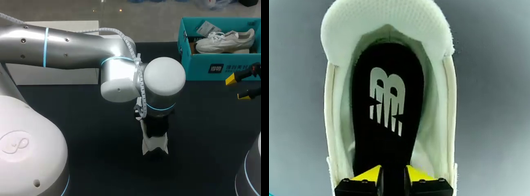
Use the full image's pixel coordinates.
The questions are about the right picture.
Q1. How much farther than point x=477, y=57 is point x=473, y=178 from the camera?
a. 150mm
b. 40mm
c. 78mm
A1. b

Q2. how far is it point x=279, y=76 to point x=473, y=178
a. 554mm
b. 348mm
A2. b

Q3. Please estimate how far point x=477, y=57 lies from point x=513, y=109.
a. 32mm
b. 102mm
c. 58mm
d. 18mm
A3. b

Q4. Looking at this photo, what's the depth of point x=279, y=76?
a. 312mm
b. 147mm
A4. b

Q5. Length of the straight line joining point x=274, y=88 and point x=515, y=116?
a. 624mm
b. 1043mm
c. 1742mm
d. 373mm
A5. d

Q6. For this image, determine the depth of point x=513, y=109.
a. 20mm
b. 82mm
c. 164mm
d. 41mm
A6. c

